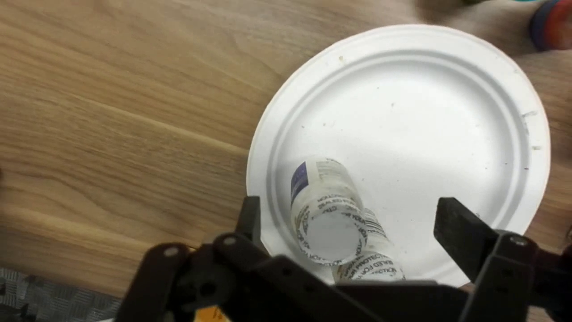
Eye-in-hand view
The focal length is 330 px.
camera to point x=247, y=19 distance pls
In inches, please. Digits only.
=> 8.8
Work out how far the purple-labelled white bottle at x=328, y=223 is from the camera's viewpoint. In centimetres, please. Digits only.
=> 18.1
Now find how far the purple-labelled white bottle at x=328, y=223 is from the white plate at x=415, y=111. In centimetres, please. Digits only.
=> 11.8
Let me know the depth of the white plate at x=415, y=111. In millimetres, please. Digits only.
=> 241
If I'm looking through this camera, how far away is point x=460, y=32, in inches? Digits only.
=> 8.2
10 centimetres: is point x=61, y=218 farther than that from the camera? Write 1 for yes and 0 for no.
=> 1
